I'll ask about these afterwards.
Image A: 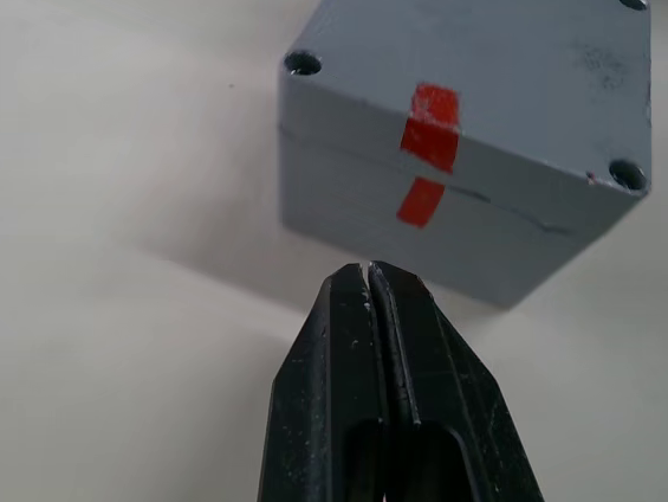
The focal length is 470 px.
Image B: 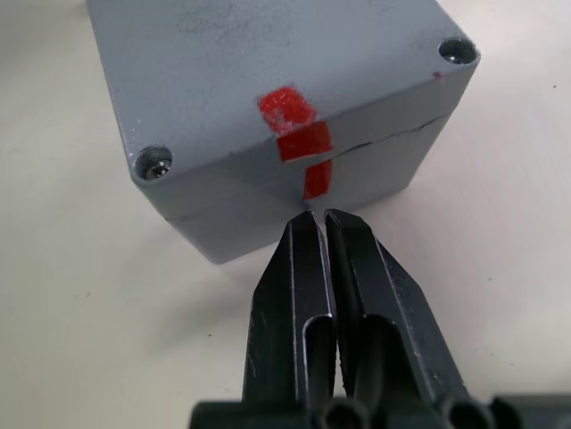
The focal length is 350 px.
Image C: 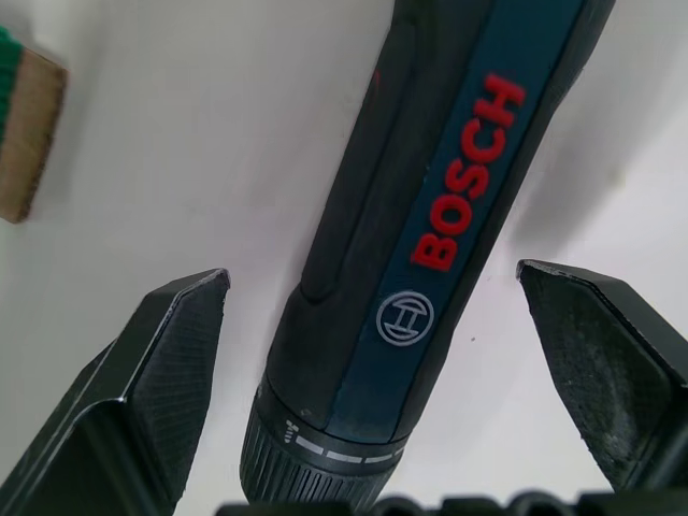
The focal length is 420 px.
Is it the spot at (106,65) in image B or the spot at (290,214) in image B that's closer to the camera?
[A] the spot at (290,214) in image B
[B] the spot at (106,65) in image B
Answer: [B]
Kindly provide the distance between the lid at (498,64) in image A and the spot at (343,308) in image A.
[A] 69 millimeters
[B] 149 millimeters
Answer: [A]
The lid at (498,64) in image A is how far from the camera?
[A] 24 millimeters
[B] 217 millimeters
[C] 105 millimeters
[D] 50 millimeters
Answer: [C]
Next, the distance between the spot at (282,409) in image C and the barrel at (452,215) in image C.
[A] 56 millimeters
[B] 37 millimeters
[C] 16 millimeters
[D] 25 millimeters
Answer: [A]
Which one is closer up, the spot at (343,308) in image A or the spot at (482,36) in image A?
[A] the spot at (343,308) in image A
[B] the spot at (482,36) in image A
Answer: [A]
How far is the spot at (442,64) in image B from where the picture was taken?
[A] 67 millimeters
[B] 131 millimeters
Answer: [A]
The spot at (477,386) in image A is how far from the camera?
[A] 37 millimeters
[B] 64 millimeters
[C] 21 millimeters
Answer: [B]
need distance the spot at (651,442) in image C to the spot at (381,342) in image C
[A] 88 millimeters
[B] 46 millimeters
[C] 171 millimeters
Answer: [B]
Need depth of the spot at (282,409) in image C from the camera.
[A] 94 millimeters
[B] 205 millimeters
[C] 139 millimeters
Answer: [A]
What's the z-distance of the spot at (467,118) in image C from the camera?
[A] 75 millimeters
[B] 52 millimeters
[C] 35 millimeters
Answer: [A]
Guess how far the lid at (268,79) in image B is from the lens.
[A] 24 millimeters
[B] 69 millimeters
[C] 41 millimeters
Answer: [B]
